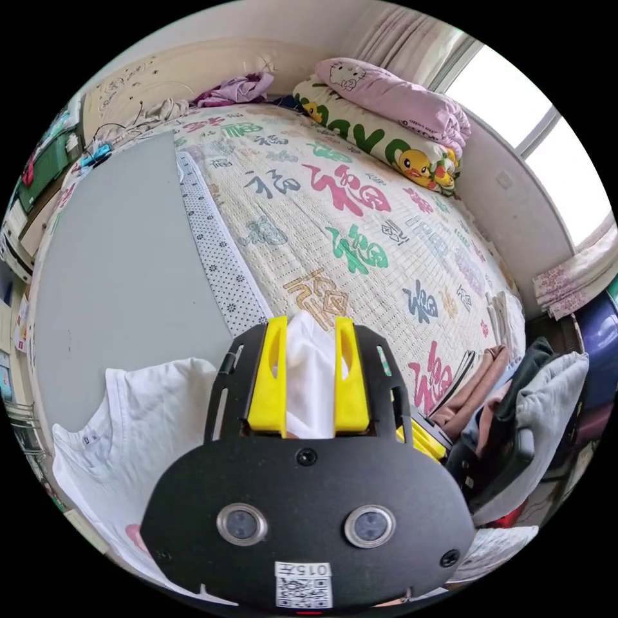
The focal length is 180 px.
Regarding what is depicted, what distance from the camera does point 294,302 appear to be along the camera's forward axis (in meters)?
0.24

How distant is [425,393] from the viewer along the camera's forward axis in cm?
25.1

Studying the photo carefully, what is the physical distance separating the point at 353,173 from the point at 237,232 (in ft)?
1.39

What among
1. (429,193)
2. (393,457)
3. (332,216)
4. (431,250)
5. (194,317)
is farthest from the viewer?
(429,193)

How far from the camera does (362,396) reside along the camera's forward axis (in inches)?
2.72

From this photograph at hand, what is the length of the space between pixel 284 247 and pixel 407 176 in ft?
2.37

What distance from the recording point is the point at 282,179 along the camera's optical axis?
33.4cm

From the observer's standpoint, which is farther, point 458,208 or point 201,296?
point 458,208

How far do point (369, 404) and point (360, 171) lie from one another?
644 millimetres

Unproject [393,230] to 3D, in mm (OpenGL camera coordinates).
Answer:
(190, 194, -367)

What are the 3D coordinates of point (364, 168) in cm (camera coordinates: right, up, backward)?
(17.7, 49.3, -47.8)

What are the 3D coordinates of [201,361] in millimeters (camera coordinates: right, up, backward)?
(-125, -53, -180)

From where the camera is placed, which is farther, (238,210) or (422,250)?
(422,250)

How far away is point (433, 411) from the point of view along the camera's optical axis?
0.24 meters

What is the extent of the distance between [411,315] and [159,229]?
0.46 metres

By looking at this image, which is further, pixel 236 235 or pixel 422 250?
pixel 422 250

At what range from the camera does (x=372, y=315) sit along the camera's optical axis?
26.8 centimetres

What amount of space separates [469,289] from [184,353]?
0.66m

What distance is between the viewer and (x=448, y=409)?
0.671 ft

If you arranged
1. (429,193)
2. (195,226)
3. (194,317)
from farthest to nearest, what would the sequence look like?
(429,193), (195,226), (194,317)

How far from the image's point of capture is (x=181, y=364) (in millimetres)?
171

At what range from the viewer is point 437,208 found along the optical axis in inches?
22.10

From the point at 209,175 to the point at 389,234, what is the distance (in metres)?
0.42
